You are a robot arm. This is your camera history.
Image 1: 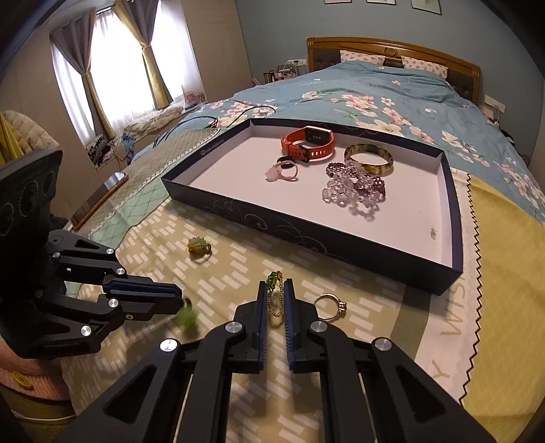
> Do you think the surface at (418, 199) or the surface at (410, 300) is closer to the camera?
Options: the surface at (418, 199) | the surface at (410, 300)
the surface at (410, 300)
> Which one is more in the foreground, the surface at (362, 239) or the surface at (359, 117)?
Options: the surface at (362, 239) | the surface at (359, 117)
the surface at (362, 239)
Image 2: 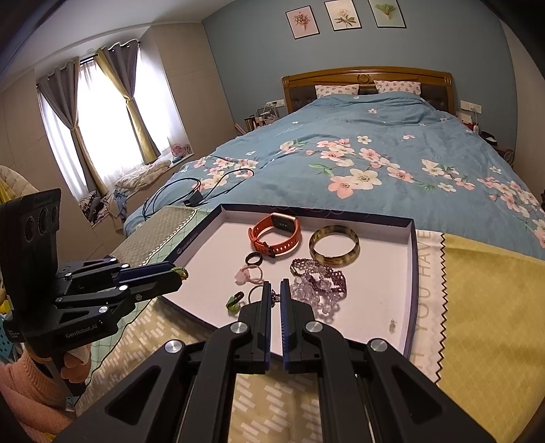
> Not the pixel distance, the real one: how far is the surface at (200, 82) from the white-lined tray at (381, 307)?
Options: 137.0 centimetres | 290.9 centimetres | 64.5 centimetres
290.9 centimetres
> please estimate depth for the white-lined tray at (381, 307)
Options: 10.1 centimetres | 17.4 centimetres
17.4 centimetres
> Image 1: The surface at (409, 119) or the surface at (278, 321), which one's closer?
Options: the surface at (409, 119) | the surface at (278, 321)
the surface at (278, 321)
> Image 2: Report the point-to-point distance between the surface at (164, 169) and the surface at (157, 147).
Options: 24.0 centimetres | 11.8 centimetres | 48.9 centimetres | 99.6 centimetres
48.9 centimetres
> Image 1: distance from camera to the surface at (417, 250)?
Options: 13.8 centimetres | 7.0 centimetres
13.8 centimetres
